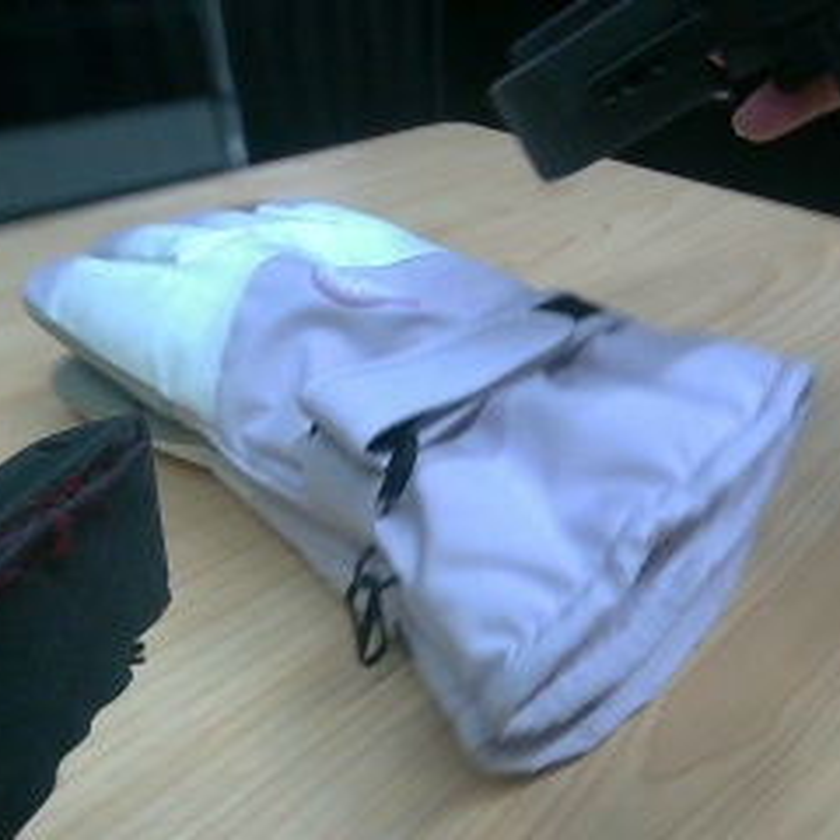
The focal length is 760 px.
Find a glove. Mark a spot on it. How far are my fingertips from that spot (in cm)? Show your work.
Where the fingertips would meet: at (527, 471), depth ≈ 11.4 cm
Glove: at (505, 453), depth ≈ 17.7 cm
Ahead = object depth − fingertip depth = 17.7 − 11.4 = 6.3 cm
Right of the fingertips ≈ 0.0 cm
Down from the fingertips ≈ 0.0 cm
Distance = √(ahead² + right² + down²) = √(6.3² + 0.0² + 0.0²) = 6.3 cm
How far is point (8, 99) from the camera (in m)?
1.395
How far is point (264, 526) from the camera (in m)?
0.240
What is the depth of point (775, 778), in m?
0.170
